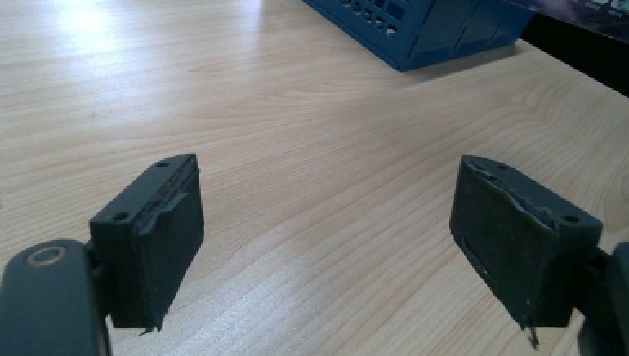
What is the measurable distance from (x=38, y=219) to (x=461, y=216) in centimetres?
19.5

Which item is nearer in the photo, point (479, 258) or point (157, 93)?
point (479, 258)

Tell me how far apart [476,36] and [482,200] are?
0.398m

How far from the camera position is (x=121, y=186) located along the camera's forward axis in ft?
0.647

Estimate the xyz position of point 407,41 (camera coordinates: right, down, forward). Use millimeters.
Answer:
(90, -133, 348)

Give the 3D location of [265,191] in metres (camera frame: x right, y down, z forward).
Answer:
(-0.030, 0.009, 0.218)

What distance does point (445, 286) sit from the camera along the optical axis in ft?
0.658

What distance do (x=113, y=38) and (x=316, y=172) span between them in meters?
0.213

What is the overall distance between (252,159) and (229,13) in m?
0.216

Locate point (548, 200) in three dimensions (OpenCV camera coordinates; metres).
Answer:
(0.049, 0.005, 0.075)

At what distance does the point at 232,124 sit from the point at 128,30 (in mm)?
150

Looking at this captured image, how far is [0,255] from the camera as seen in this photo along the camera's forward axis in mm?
158

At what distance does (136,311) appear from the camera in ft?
0.242

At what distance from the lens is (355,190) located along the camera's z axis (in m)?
0.236

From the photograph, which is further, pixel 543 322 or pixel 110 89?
pixel 110 89

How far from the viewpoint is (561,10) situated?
0.207 meters

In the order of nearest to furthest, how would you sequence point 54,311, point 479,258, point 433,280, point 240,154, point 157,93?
point 54,311 → point 479,258 → point 433,280 → point 240,154 → point 157,93

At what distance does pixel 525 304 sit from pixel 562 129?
0.357 meters

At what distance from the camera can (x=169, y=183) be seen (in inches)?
3.39

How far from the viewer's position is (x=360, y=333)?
0.561 feet

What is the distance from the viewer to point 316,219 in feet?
0.697

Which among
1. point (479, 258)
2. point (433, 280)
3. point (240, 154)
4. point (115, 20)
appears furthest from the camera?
point (115, 20)
